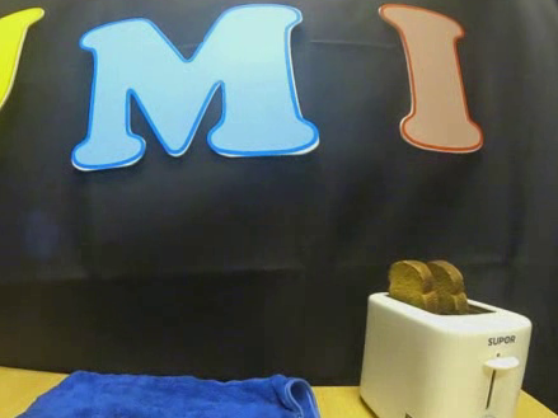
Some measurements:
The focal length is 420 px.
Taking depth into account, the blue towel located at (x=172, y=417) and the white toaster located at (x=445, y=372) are 295 millimetres apart.
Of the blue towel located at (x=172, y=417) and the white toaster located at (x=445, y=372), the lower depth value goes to the white toaster.
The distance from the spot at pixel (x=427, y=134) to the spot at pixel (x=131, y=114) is 461 millimetres.
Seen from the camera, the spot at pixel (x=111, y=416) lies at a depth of 354 millimetres.
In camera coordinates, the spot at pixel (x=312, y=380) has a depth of 575 millimetres.
